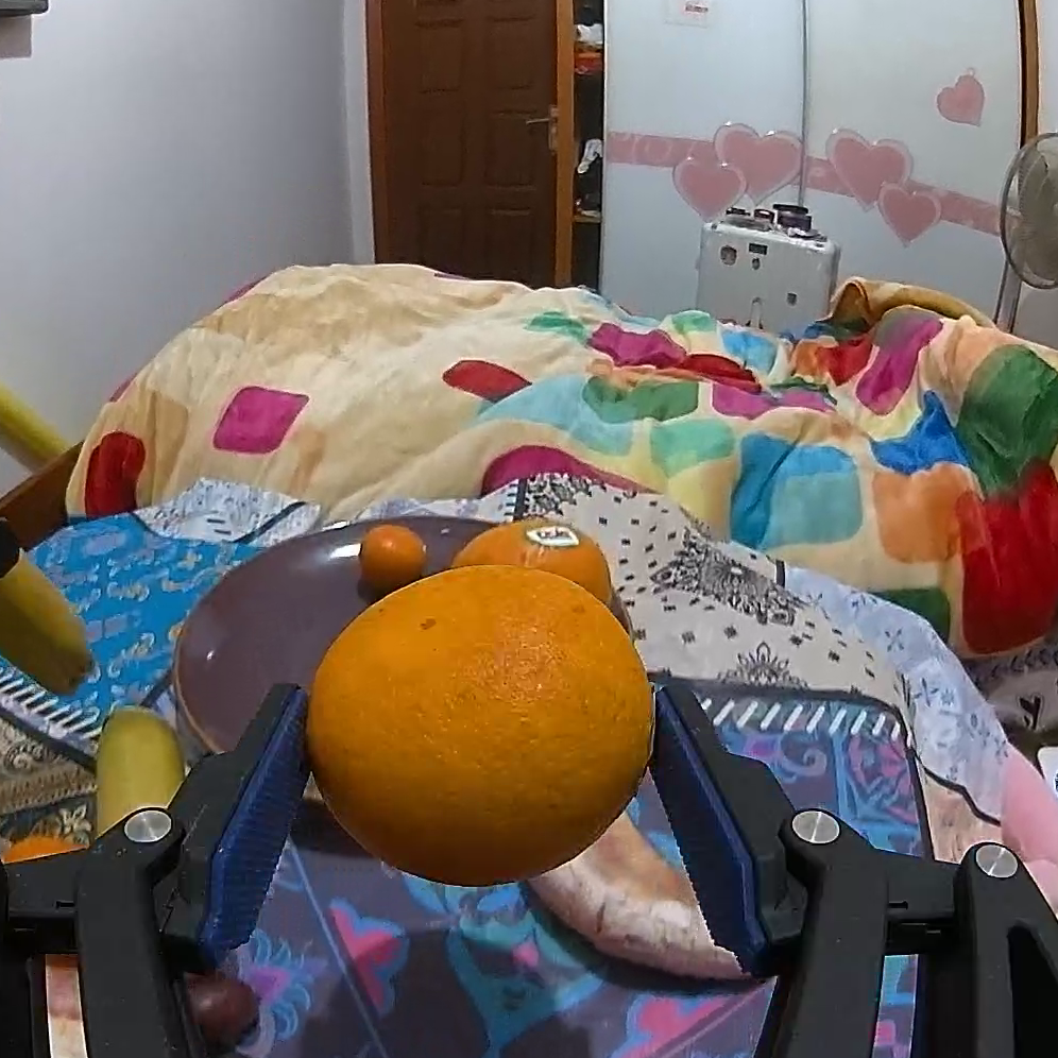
Operator: 10 cm of clearance, enough for the large orange at 479,722?
Robot: yes
Operator: From where this photo was taken, how far away is the large orange at 479,722? Round it. Answer in a sentence.
Robot: The camera sees the large orange at 479,722 at a depth of 9 cm.
Operator: Say the depth of the brown plate at 272,617. Round it. Answer in a sentence.
Robot: The depth at the brown plate at 272,617 is 30 cm.
